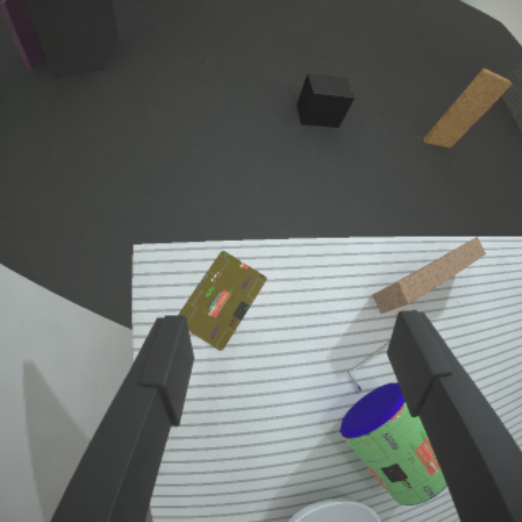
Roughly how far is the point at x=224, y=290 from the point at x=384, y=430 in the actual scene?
19.3 cm
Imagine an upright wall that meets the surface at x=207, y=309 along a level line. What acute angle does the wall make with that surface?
90 degrees
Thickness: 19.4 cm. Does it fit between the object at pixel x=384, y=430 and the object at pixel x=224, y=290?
no
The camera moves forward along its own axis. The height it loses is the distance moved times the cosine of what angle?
20 degrees
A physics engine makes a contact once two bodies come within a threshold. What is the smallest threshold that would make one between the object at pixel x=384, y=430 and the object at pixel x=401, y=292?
7.2 cm
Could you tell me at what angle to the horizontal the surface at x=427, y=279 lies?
0 degrees
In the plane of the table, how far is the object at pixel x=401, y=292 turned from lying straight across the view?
24 degrees
